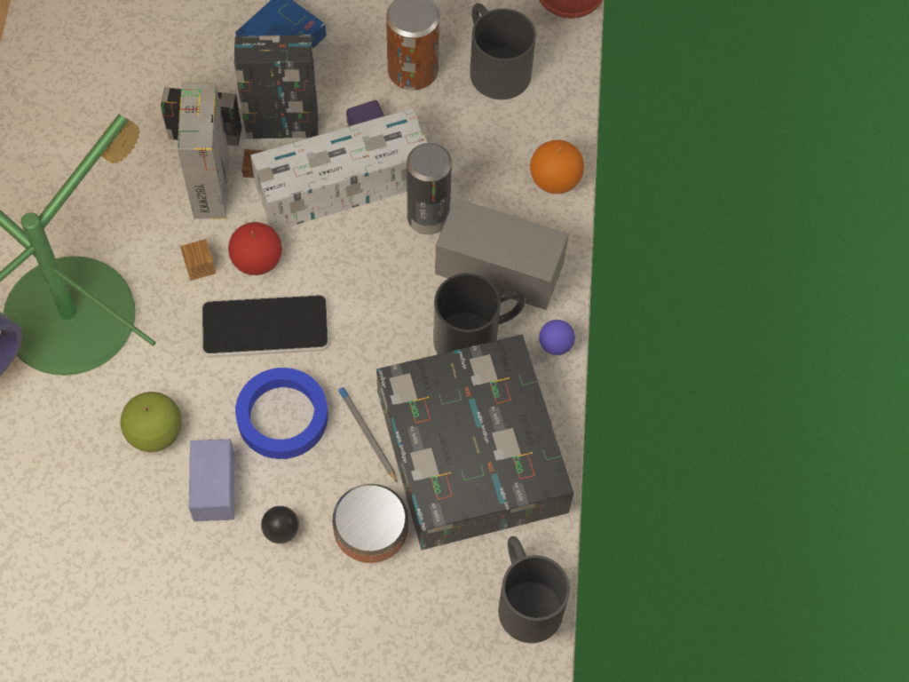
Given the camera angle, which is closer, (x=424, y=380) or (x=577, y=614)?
(x=424, y=380)

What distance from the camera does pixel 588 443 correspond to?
284.3cm

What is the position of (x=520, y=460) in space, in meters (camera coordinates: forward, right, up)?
(1.840, 0.074, -0.133)

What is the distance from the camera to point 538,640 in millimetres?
1809

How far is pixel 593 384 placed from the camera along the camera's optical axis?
2.893 metres

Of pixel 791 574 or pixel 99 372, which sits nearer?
pixel 99 372

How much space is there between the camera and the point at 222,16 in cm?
217.7

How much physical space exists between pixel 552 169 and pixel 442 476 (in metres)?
0.428

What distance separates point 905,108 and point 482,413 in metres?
1.630

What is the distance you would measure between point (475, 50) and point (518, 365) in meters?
0.434

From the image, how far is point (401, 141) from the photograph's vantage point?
2013 millimetres

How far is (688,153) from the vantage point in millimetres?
3107

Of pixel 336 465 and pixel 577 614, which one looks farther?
pixel 577 614

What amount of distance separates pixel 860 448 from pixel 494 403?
1186 millimetres

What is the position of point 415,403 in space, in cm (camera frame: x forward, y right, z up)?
(186.7, -4.4, -7.1)

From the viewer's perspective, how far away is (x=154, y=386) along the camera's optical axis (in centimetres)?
194.1

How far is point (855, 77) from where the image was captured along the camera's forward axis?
3191 mm
